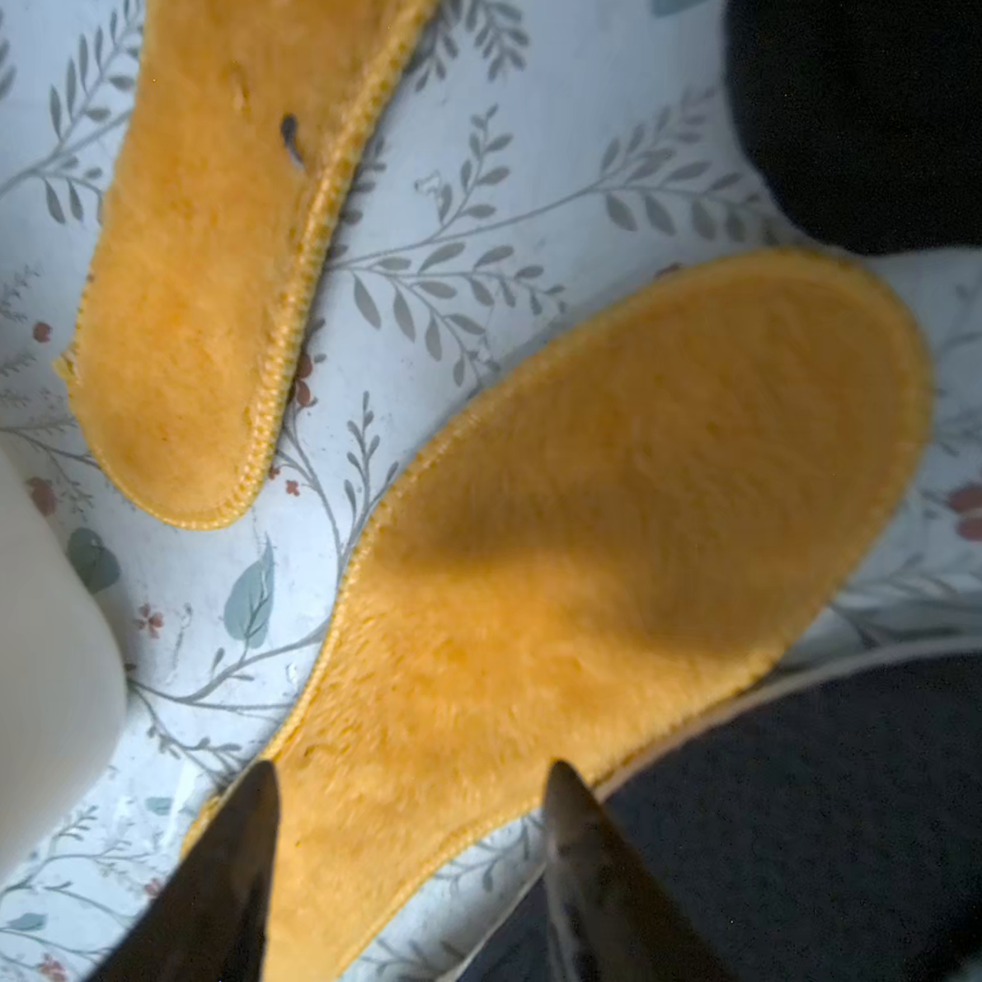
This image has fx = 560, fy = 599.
Q1. Is the fingertip distance to the orange insole at (591, 508) shorter than 8 cm?
A1. Yes.

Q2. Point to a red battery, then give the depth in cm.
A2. Red battery not found.

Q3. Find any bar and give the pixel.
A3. Not visible.

